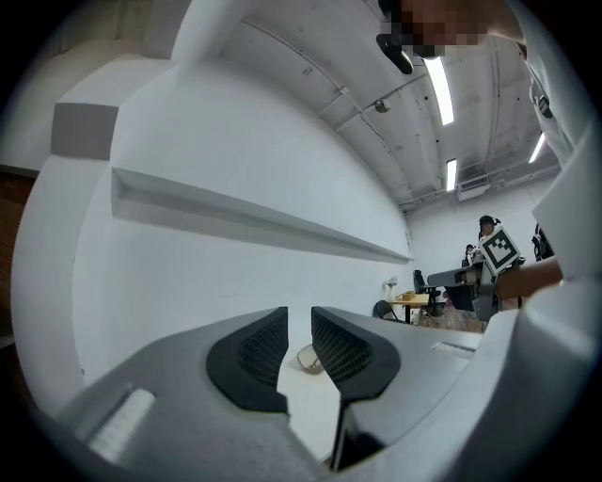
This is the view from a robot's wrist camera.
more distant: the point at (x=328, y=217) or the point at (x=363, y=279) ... point at (x=363, y=279)
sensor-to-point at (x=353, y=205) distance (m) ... 1.4
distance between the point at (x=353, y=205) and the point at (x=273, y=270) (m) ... 1.0
